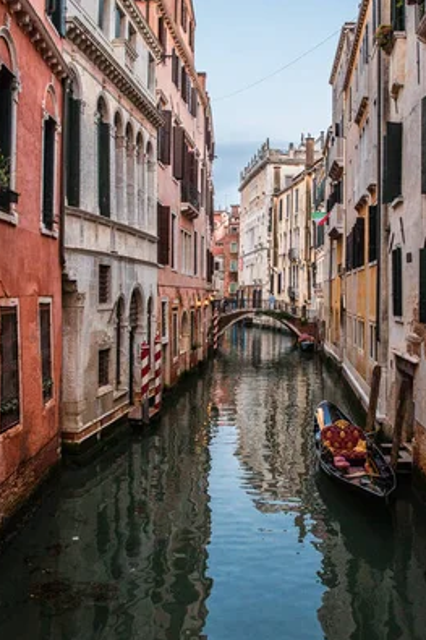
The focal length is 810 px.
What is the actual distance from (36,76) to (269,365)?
971 inches

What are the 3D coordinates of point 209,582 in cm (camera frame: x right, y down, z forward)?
(-3, 299, 940)

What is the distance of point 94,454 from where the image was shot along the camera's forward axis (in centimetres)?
1518

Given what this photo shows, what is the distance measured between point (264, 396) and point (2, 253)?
53.4 feet

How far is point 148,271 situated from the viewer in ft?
70.8

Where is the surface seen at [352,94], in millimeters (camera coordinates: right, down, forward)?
(4670, -7555, 26496)

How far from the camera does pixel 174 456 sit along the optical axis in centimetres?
1612

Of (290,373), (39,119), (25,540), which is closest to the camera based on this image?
(25,540)

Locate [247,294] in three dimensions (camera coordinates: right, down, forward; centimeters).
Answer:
(335, -257, 7916)

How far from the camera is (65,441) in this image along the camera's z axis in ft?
47.0

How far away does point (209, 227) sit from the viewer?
41.3m

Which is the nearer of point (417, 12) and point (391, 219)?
point (417, 12)

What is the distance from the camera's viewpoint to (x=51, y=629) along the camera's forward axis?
26.0ft

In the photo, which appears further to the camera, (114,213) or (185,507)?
(114,213)

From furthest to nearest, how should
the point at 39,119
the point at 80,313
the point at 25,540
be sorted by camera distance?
the point at 80,313, the point at 39,119, the point at 25,540

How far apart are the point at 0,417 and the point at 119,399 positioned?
771 centimetres

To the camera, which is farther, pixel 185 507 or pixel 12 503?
pixel 185 507

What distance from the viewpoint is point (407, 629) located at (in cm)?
814

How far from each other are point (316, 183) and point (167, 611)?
40716 millimetres

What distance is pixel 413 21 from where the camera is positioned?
13781 mm

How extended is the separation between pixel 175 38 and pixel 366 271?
10.3m

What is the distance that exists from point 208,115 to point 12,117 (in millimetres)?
28997

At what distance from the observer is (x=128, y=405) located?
18928mm
